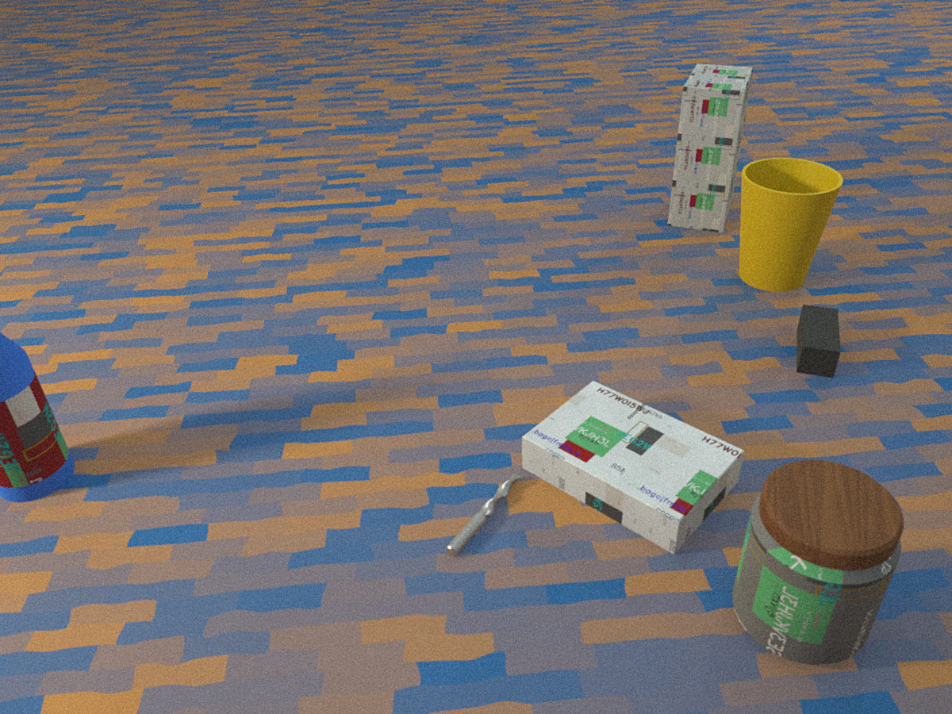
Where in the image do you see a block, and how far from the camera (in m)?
[818, 341], 0.682 m

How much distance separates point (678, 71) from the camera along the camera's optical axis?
1442 millimetres

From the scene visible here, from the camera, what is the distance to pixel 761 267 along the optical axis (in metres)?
0.792

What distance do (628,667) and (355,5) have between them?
1914 millimetres

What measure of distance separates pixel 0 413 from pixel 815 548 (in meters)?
0.525

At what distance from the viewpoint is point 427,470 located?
1.990ft

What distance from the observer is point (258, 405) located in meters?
0.680

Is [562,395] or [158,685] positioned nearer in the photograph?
[158,685]

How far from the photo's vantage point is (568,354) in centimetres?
72.7

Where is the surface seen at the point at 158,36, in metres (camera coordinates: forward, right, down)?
(1.805, -0.719, -0.724)

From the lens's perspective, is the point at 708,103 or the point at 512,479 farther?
the point at 708,103

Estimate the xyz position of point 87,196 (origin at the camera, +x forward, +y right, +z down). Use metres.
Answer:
(1.065, -0.519, -0.214)

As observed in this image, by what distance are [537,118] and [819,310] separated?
668 millimetres

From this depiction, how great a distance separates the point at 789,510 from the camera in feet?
1.414

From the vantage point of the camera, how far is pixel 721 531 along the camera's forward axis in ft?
1.796

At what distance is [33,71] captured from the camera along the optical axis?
1600 mm

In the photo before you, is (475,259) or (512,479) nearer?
(512,479)

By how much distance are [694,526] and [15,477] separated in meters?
0.486
